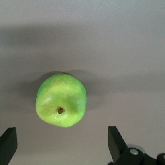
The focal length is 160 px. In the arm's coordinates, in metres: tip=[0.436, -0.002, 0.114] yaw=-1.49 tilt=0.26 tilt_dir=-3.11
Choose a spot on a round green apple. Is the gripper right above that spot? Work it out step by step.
Round green apple: pixel (61, 100)
Where the gripper would land: (64, 102)
Error right in the image ≈ -0.005 m
Error up in the image ≈ 0.004 m
Image right, in the arm's axes = (cos(yaw), sin(yaw)) = (cos(-1.49), sin(-1.49)) = (0.081, -0.997)
Image up, in the arm's axes = (-sin(yaw), cos(yaw)) = (0.997, 0.081)
Move = error right × image right + error up × image up = -0.005 × (0.081, -0.997) + 0.004 × (0.997, 0.081) = (0.004, 0.005) m
Target = tip + move = (0.436, -0.002) + (0.004, 0.005) = (0.440, 0.003) m
Length of the move = √(0.004² + 0.005²) = 0.006 m
Lined up (within 0.02 m)? 0.006 < 0.02, so yes
